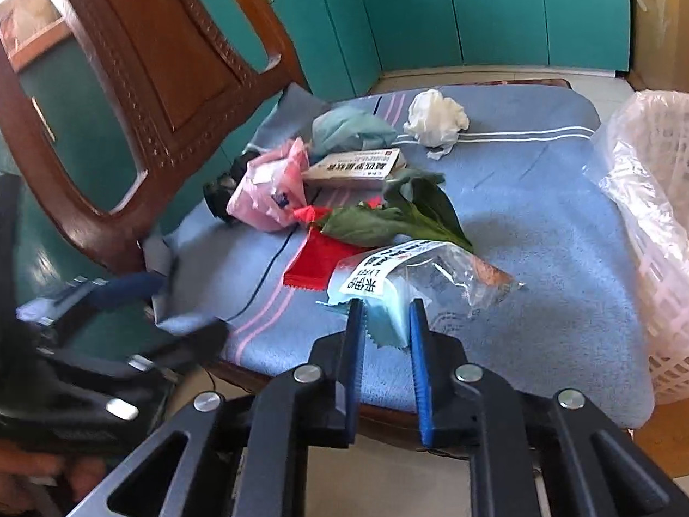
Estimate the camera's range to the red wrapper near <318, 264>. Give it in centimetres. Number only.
21.1
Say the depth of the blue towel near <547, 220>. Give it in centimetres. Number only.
22.4
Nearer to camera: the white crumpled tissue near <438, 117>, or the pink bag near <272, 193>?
pink bag
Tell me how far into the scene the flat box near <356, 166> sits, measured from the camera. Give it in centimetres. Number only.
30.1
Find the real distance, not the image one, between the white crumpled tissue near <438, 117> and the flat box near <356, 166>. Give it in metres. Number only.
0.090
